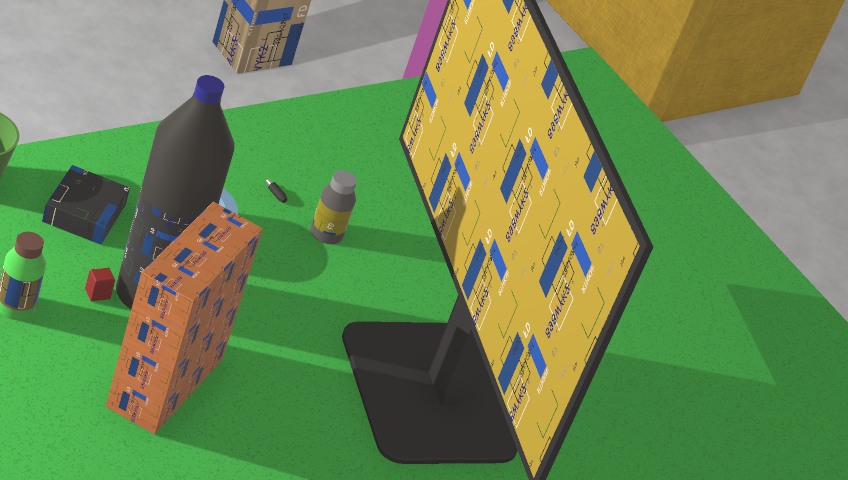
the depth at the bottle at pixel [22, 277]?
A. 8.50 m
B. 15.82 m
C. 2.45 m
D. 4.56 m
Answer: C
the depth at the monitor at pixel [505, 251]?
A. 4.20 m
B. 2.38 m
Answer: B
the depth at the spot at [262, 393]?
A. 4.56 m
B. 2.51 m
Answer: B
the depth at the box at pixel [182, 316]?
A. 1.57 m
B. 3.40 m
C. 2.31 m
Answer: C
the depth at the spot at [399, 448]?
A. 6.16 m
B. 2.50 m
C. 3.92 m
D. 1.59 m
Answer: B
